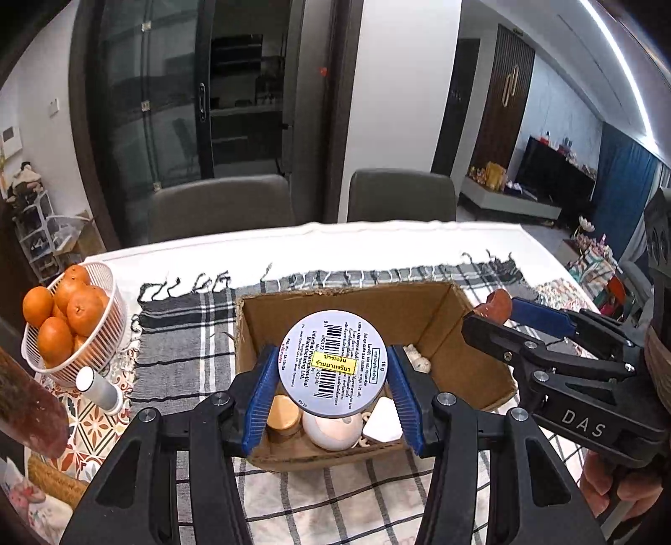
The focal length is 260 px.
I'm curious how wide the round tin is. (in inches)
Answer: Just about 1.9 inches.
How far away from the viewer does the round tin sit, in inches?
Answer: Its depth is about 4.3 inches.
